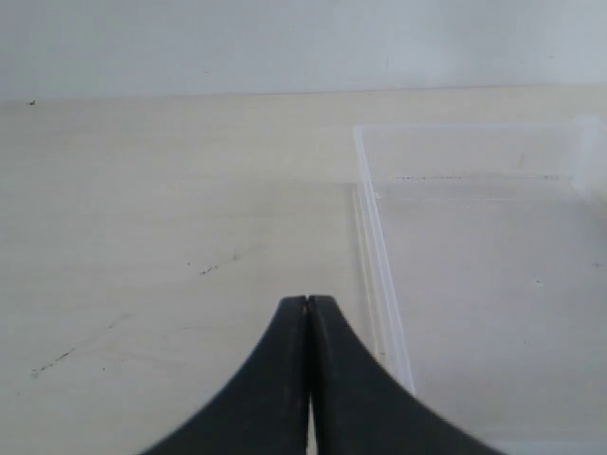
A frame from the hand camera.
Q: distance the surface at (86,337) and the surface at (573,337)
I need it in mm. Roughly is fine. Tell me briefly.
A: approx 326 mm
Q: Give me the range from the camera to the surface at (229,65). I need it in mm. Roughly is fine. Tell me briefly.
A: Around 625 mm.
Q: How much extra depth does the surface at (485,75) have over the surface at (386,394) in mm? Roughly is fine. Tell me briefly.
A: Roughly 595 mm.
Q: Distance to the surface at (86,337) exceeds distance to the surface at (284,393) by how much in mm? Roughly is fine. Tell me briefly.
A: Close to 235 mm.
